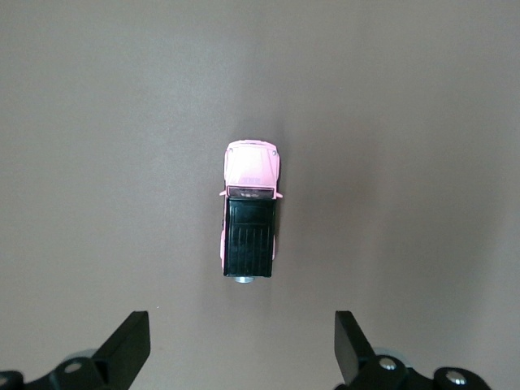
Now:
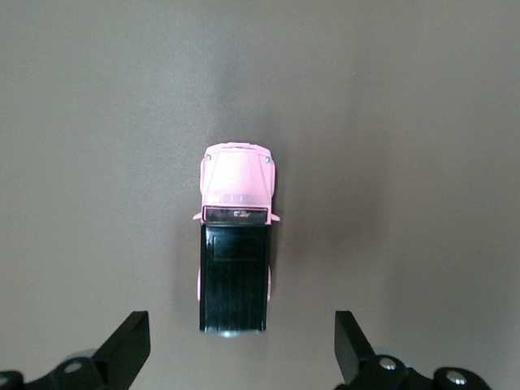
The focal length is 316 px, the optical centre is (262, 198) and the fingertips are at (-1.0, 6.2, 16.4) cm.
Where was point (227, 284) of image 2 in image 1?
[244, 242]
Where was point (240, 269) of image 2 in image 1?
[254, 231]
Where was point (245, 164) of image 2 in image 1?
[258, 156]
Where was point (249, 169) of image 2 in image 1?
[260, 159]
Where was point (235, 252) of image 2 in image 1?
[250, 218]
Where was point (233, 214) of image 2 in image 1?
[249, 192]
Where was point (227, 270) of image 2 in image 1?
[244, 232]
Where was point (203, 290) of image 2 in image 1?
[227, 246]
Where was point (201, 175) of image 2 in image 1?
[224, 163]
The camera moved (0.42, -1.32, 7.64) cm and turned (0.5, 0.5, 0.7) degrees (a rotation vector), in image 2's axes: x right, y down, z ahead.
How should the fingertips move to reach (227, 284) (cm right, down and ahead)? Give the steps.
Same point in image 1: (244, 242)
Lens distortion: small
With the camera's turn undone = (244, 242) rotated by (-0.5, -0.5, -0.7) degrees = (242, 245)
Disparity in y = 245 - 284 = -39 px
Pixels from centre = 245 - 198 = 47 px
Depth = (focal length × move down - pixels from centre × move ahead) / disparity = (316 × (-1.32) - 47 × 7.64) / (-39) = (-417.12 - 359.08) / (-39) = -776.2 / (-39) = 19.9 cm
Right of the camera = (x - centre x) × depth / focal length = (227 - 262) × 19.9 / 316 = -2.2 cm
Down from the camera = (y - centre y) × depth / focal length = (284 - 198) × 19.9 / 316 = 5.4 cm
From the fingertips = (right, down, depth) - fingertips = (-2.2, 5.4, 19.9) - (-1.0, 6.2, 16.4) = (-1.2, -0.8, 3.5) cm
If I closed now, would that point be between the fingertips? no
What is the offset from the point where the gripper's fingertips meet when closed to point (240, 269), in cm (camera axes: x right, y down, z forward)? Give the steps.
Same point in image 1: (254, 231)
Lens distortion: small
With the camera's turn undone = (254, 231) rotated by (-0.5, -0.5, -0.7) degrees = (252, 234)
Disparity in y = 234 - 269 = -35 px
Pixels from centre = 234 - 198 = 36 px
Depth = (focal length × move down - pixels from centre × move ahead) / disparity = (316 × (-1.32) - 36 × 7.64) / (-35) = (-417.12 - 275.04) / (-35) = -692.16 / (-35) = 19.8 cm
Right of the camera = (x - centre x) × depth / focal length = (240 - 262) × 19.8 / 316 = -1.4 cm
Down from the camera = (y - centre y) × depth / focal length = (269 - 198) × 19.8 / 316 = 4.4 cm
From the fingertips = (right, down, depth) - fingertips = (-1.4, 4.4, 19.8) - (-1.0, 6.2, 16.4) = (-0.4, -1.8, 3.4) cm
If I closed now, would that point be between the fingertips? no
